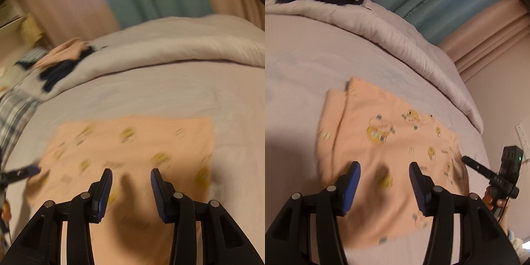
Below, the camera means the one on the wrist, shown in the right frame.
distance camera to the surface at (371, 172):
138 millimetres
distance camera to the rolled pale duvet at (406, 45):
325 millimetres
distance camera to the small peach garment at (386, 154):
161 millimetres
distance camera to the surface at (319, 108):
127 millimetres
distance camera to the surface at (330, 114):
134 millimetres
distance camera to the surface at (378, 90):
208 millimetres
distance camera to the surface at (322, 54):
162 millimetres
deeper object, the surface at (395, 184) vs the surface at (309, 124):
the surface at (395, 184)
